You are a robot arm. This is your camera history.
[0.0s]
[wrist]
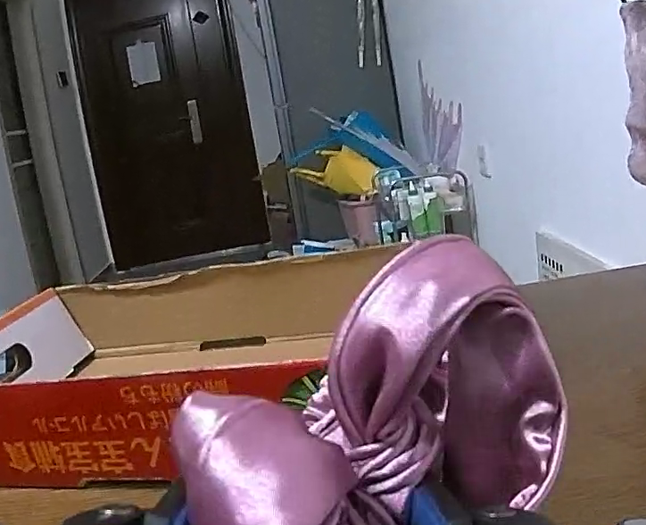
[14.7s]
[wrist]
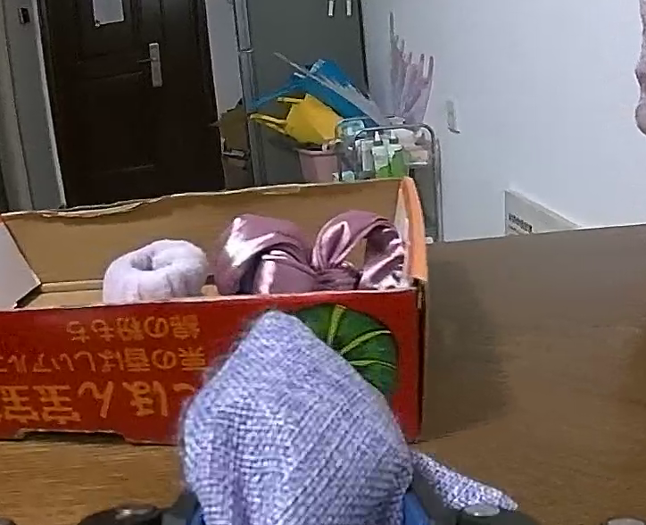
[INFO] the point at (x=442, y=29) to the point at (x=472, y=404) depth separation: 1.49 m
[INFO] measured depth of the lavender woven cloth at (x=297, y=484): 0.10 m
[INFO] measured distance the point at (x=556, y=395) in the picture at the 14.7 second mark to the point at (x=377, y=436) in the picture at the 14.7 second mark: 0.21 m
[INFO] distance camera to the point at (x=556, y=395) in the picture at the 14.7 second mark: 0.30 m
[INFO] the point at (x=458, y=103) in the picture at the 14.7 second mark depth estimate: 1.75 m
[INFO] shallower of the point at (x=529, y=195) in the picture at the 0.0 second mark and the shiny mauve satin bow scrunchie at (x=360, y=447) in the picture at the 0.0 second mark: the shiny mauve satin bow scrunchie at (x=360, y=447) in the picture at the 0.0 second mark
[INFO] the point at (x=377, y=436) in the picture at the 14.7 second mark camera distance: 0.12 m
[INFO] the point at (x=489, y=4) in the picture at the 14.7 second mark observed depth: 1.42 m
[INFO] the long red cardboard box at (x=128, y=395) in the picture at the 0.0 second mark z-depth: 0.32 m
